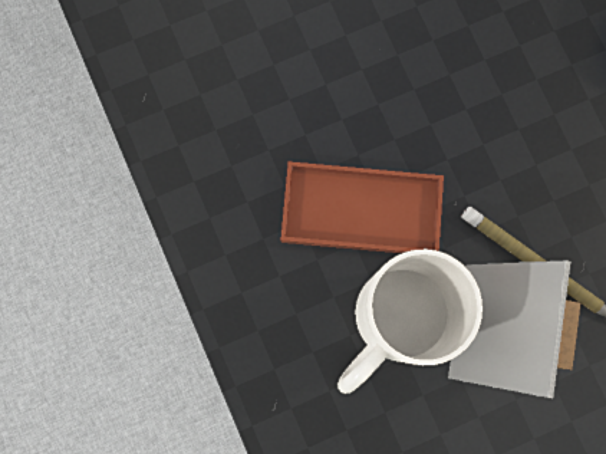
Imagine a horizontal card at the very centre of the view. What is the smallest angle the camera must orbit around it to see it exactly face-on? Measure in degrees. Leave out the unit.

11

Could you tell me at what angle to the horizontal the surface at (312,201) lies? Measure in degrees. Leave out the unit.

0

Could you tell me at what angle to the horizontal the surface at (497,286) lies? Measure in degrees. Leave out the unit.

63

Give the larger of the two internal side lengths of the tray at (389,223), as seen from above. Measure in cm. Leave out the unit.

11

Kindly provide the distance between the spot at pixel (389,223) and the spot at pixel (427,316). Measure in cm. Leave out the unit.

7

